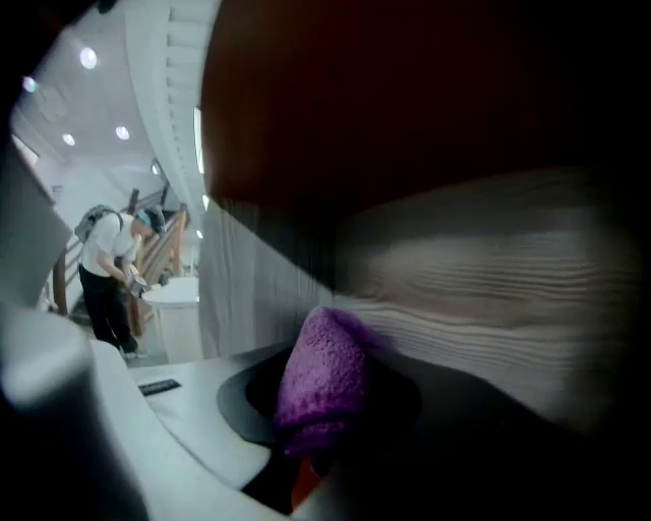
Find the depth of point <444, 294>. (in mm) about 87 mm
Depth estimate for point <294, 235>, please. (in mm) about 150 mm
How far does point <244, 291> lie from the point of view of this shot in mm? about 119 mm
Need depth of point <432, 286> from the camera. (in mm) about 94 mm
Is point <428, 253> nearer than 50 mm to the camera or not? no
i need the depth for point <235, 252>
(in mm) about 116 mm
